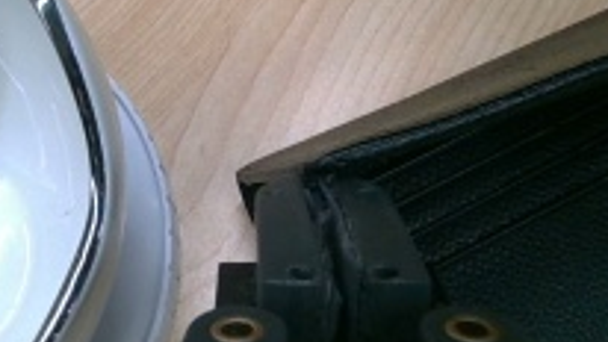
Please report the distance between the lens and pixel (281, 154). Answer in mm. 192 millimetres
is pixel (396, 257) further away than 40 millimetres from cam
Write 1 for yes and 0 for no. 1
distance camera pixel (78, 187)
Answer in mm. 123 millimetres
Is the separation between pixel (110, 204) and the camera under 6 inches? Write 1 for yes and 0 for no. 1
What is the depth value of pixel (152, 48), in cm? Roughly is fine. 21 centimetres
